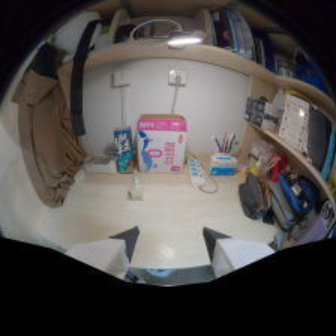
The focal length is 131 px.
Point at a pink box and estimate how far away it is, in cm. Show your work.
Pixel: (162, 143)
Opposite edges: (137, 144), (185, 144)
Size in pixels = 185 - 137 = 48 px
Physical size ~ 22.0 cm
Depth = focal length * physical size / size in pixels = 131 * 22.0 / 48 = 60.0 cm
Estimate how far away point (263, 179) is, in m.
0.499
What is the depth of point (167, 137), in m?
0.572
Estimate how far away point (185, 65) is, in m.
0.528
